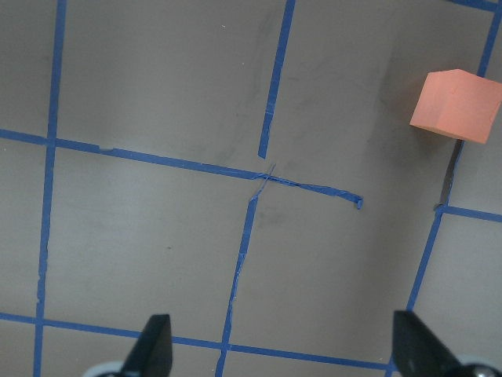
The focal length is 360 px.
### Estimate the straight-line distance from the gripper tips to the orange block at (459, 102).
33.0 centimeters

